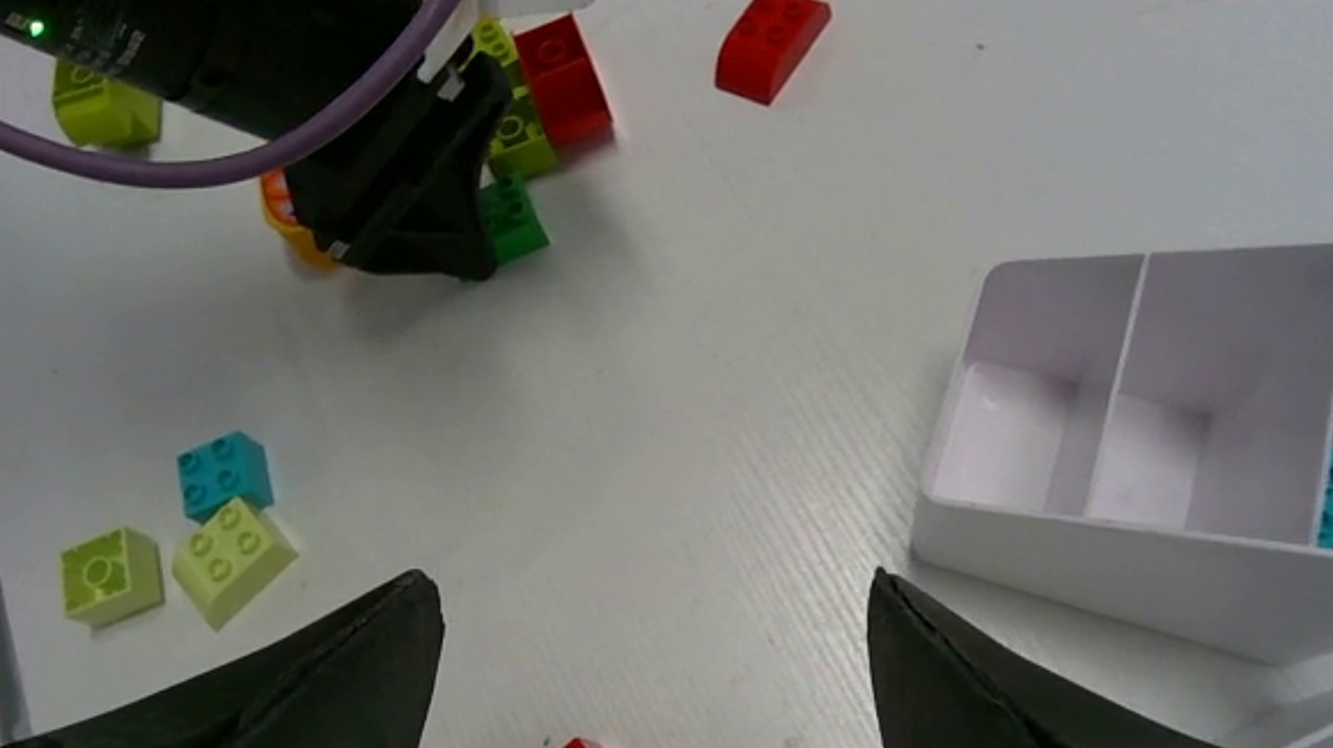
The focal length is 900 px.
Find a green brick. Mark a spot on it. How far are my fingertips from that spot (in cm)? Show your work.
Where the fingertips would meet: at (653, 595), depth ≈ 14.9 cm
Green brick: at (111, 572), depth ≈ 38.4 cm
Forward = object depth - fingertip depth = 38.4 - 14.9 = 23.5 cm
Right of the fingertips ≈ -24.4 cm
Down from the fingertips ≈ 1.7 cm
Straight-line distance = √(forward² + right² + down²) = √(23.5² + (-24.4)² + 1.7²) = 33.9 cm
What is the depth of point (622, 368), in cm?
40.1
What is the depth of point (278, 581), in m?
0.392
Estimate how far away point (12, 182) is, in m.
0.509
